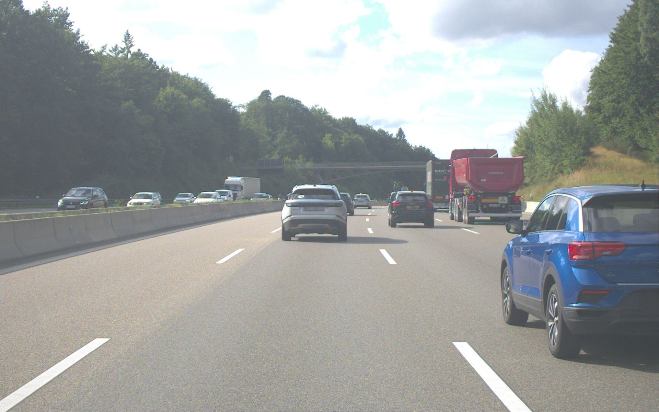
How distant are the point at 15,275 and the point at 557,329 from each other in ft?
37.9

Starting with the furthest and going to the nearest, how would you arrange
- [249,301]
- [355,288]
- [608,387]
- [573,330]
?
[355,288] > [249,301] > [573,330] > [608,387]

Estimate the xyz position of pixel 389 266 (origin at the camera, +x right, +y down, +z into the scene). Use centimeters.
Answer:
(122, 125, 2308)

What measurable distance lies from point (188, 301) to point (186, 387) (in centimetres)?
679

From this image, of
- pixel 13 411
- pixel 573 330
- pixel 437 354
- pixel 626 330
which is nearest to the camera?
pixel 13 411

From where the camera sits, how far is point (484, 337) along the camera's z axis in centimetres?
1219

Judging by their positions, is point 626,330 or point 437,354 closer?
point 626,330

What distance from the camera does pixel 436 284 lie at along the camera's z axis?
1883cm

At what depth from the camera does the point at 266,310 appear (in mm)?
14775

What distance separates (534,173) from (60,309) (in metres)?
38.2

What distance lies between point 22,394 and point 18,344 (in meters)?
2.89

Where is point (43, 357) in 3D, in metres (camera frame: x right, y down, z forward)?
(-2.56, 1.39, 10.57)

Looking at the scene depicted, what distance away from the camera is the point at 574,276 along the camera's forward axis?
990 cm

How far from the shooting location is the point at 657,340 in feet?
28.1

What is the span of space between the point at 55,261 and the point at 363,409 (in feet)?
56.0

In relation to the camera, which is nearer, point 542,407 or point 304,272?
point 542,407

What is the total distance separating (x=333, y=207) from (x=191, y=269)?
10.7m

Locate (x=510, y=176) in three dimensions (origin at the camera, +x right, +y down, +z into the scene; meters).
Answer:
(8.00, -1.07, 51.24)

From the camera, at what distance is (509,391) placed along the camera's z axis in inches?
352

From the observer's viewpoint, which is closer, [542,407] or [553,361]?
[542,407]

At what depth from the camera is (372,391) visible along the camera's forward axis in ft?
29.2

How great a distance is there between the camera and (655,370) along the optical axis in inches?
392

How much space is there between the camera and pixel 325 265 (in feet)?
75.9
